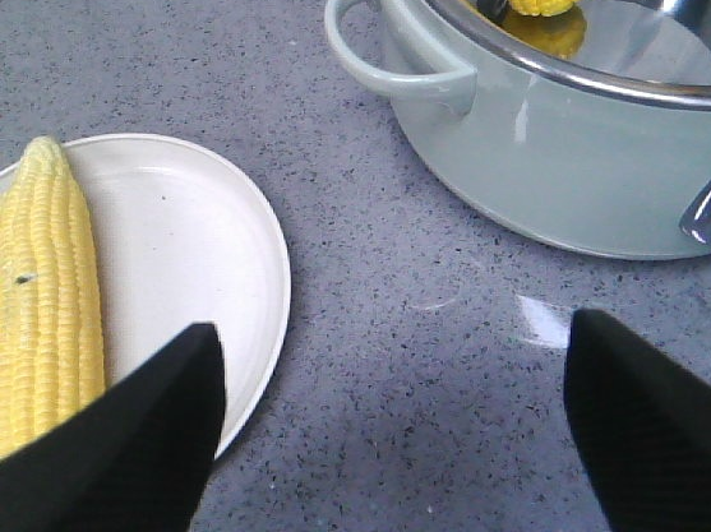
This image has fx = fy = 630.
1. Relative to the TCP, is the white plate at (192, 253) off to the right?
No
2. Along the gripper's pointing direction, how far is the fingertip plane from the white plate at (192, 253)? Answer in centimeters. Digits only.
20
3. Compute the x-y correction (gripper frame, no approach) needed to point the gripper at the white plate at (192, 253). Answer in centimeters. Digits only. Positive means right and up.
(-10, -8)
